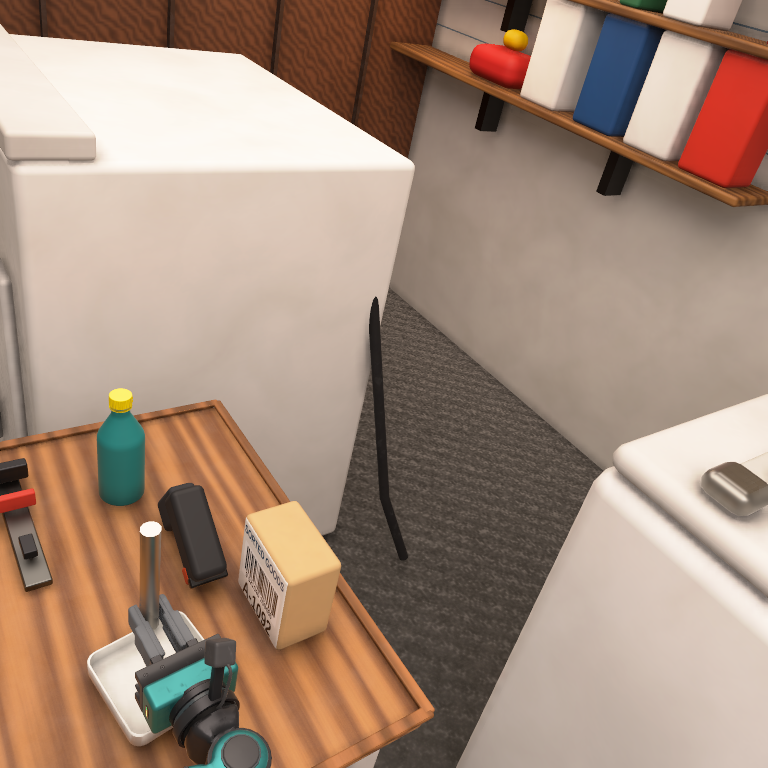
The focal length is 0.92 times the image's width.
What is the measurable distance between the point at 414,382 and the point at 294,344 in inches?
56.88

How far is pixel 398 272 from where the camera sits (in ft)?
12.377

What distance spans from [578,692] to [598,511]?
342 mm

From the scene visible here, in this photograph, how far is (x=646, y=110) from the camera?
2.192m

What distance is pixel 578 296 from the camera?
2812 mm

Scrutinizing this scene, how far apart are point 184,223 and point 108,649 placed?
827 millimetres

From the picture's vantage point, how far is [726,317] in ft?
7.633

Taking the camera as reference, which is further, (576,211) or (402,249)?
(402,249)

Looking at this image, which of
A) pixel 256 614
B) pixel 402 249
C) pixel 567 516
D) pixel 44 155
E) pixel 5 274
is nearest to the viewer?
pixel 256 614

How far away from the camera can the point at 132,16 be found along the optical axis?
8.218ft

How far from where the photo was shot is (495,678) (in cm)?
196.5

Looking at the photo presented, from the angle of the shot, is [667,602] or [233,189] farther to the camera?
[233,189]

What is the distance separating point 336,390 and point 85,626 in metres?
1.068

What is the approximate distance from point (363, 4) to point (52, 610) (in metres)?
2.782

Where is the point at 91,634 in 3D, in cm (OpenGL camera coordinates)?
(-37.5, -32.1, -90.8)

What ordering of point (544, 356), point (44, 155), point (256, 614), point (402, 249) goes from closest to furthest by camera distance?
1. point (256, 614)
2. point (44, 155)
3. point (544, 356)
4. point (402, 249)

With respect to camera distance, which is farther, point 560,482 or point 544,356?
point 544,356

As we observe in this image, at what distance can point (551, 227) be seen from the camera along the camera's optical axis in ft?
9.395

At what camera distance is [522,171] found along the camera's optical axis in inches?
115.67

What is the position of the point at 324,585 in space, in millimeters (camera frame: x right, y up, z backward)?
(-76, -258, -906)

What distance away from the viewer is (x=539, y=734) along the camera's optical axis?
1.300 meters

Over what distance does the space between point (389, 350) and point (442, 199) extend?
77.0cm

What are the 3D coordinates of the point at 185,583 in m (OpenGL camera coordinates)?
(-0.281, -0.282, -1.000)
